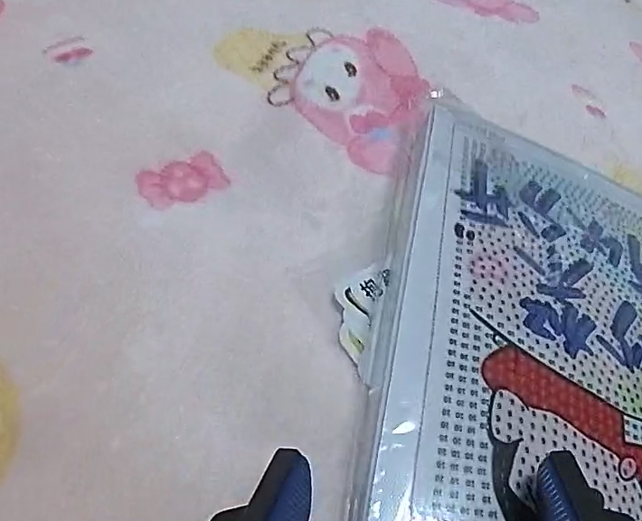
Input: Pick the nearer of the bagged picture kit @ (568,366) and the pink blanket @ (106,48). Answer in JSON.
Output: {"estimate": "bagged picture kit"}
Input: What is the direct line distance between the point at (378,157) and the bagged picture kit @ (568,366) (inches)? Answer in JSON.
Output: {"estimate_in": 4.1}
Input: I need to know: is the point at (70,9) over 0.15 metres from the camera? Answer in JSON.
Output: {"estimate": true}
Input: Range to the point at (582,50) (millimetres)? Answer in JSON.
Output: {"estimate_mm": 314}
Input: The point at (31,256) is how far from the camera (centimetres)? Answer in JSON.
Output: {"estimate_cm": 14.5}
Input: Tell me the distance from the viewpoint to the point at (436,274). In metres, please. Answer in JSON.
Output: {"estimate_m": 0.152}
